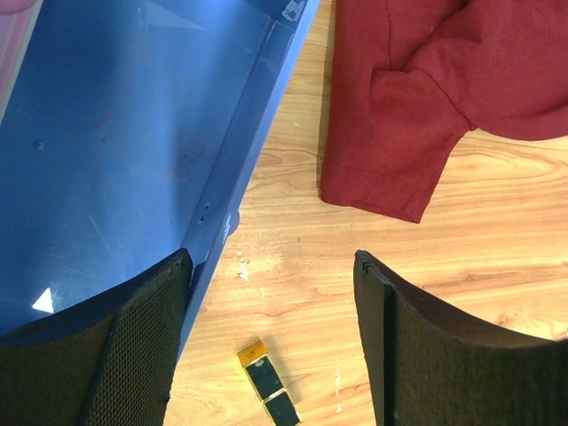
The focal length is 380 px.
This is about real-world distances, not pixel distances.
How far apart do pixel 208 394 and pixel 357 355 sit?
13.6 centimetres

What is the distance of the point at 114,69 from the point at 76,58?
21 millimetres

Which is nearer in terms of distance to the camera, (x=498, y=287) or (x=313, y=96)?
(x=313, y=96)

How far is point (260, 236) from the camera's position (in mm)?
308

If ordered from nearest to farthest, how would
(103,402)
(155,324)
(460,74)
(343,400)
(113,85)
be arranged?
(103,402), (155,324), (113,85), (460,74), (343,400)

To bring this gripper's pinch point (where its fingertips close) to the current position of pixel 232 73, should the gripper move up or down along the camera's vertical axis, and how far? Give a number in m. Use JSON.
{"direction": "up", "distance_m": 0.113}

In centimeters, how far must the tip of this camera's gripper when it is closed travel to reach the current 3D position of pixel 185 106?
14.9

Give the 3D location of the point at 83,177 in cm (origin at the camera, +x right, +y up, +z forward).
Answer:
(-12.5, 2.3, 24.0)

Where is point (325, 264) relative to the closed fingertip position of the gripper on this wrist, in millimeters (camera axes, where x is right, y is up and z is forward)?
(39, -25, 180)

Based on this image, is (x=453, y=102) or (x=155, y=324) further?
(x=453, y=102)

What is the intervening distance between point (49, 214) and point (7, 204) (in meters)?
0.022

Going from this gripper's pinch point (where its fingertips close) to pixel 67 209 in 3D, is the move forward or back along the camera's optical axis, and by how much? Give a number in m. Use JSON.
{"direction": "forward", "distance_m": 0.090}

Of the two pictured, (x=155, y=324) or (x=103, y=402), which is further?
(x=155, y=324)

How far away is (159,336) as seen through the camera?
0.358 feet

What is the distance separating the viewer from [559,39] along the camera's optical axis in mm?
357

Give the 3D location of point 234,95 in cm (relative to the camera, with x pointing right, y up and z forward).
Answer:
(-3.3, 8.0, 26.0)

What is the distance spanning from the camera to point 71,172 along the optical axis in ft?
0.778

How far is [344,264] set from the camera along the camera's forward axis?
1.098 feet

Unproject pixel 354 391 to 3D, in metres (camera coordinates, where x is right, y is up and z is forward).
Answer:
(0.066, -0.167, 0.356)

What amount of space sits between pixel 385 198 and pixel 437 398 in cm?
27.5

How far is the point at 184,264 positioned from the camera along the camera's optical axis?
135 millimetres

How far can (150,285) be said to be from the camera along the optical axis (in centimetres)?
10.5

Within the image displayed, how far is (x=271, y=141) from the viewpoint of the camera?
300 millimetres

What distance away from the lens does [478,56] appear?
0.307m

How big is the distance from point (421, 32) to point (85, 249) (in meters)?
0.309

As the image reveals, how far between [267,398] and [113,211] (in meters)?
0.187

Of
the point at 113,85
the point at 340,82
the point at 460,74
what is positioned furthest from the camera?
the point at 460,74
